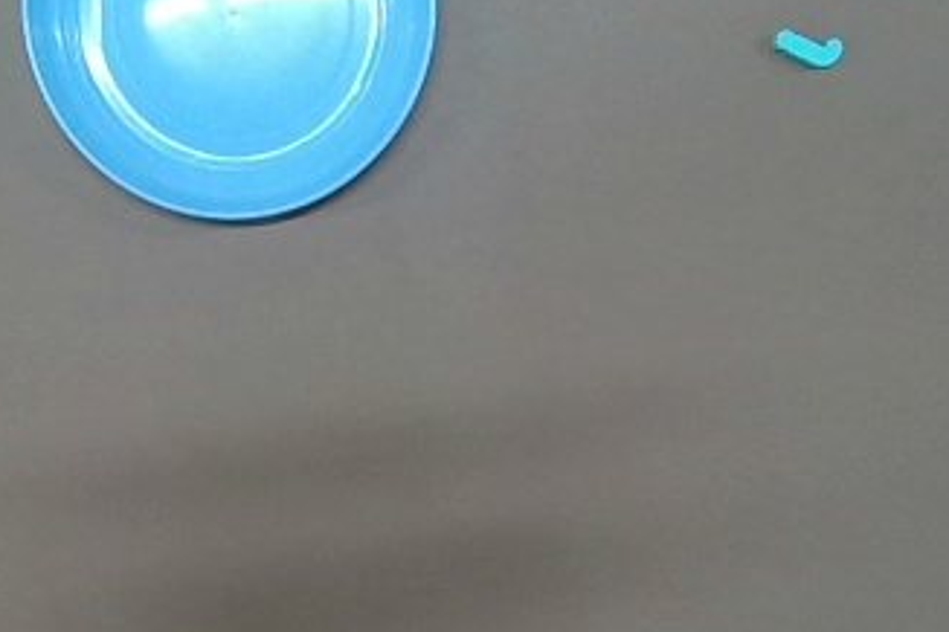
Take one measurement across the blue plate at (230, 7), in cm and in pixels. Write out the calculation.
True span ≈ 19.6 cm
Edges: (24, 4), (433, 4)
Span in the image = 433 − 24 = 409 px
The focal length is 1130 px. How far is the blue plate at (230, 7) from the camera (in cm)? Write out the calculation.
Distance from the camera = focal length × true span / span in the image = 1130 × 19.6 / 409 = 54.2 cm
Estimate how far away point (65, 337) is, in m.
0.591
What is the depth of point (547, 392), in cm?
59.6
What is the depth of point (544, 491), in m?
0.606
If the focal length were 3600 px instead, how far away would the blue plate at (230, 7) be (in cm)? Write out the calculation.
Distance from the camera = focal length × true span / span in the image = 3600 × 19.6 / 409 = 172.5 cm
